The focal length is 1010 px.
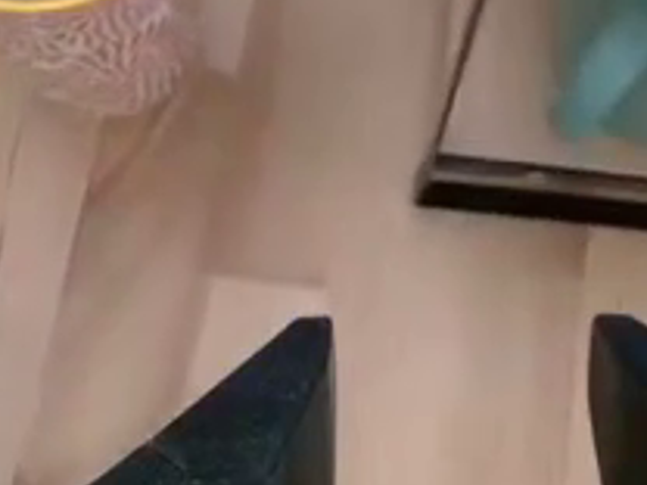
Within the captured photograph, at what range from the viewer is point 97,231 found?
1.213 feet

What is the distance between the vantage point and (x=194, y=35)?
365 millimetres

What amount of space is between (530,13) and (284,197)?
4.37 inches

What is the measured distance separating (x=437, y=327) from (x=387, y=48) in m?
0.112

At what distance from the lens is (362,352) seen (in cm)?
35.9

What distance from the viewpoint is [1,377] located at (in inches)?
14.01

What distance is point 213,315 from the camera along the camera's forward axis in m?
0.362

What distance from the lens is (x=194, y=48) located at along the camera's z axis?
374 millimetres

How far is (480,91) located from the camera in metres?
0.337

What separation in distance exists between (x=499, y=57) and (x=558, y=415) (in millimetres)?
127

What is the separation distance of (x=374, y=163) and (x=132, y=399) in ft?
0.399

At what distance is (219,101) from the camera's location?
384mm

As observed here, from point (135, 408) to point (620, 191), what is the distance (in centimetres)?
18.7

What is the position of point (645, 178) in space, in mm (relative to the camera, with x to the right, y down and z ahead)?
(109, -22, 334)

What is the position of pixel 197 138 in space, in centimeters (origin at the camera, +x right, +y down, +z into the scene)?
(-4.7, -4.0, 38.0)

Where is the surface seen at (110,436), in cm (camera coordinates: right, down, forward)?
(-7.2, 6.6, 35.1)

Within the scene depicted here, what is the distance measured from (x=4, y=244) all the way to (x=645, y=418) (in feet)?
1.033

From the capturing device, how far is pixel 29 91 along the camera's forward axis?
0.384 m
